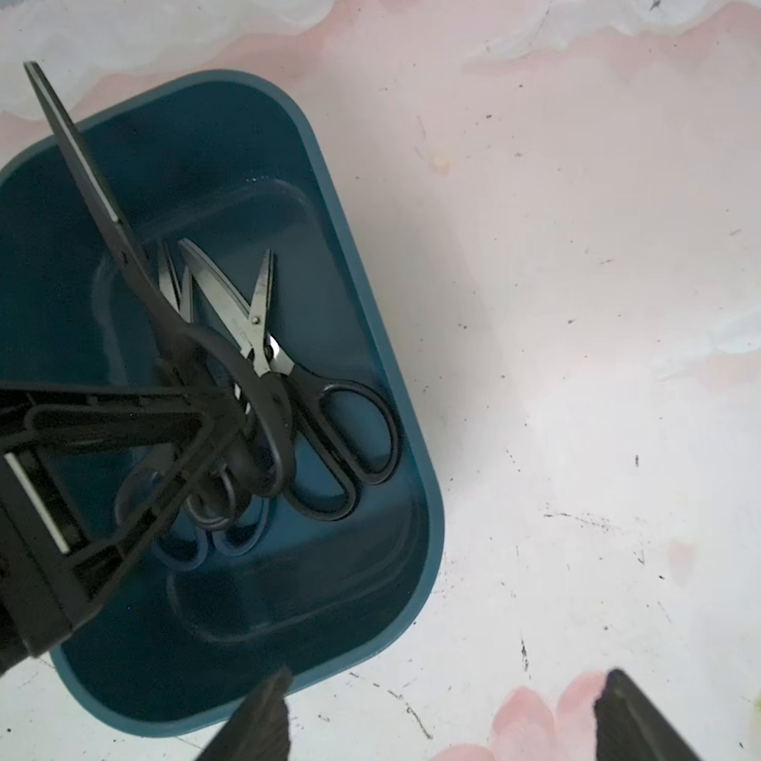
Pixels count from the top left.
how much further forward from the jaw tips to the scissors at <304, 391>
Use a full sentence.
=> The along-axis distance from the fingertips to the scissors at <304, 391> works out to 0.175 m.
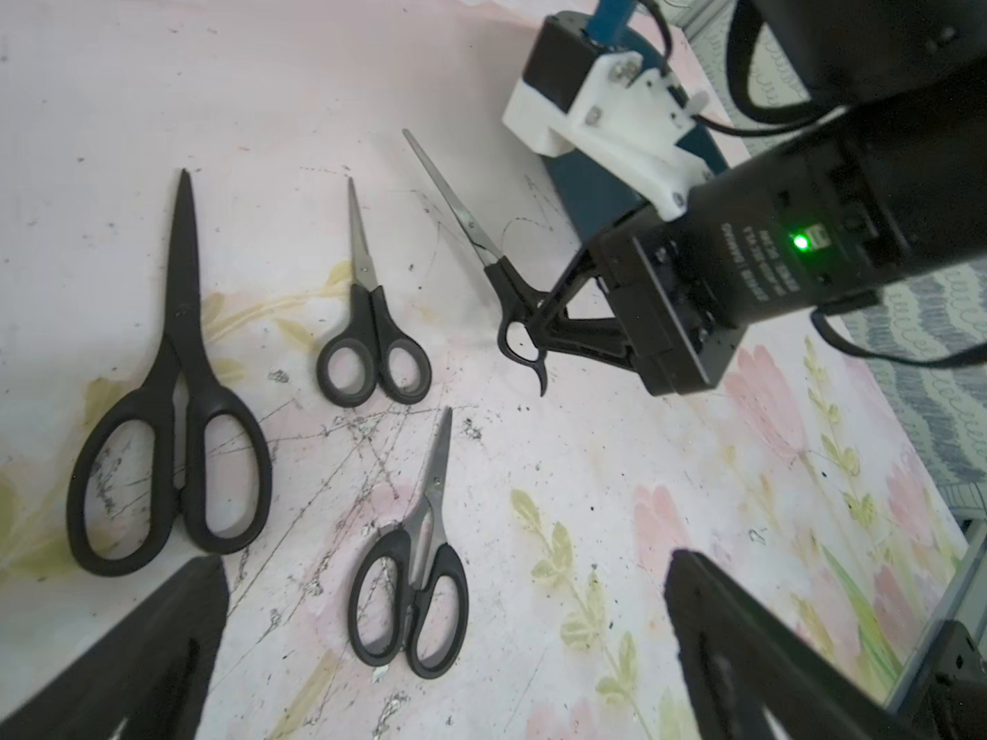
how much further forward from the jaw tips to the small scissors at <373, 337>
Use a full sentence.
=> The along-axis distance from the fingertips to the small scissors at <373, 337> works out to 0.162 m.
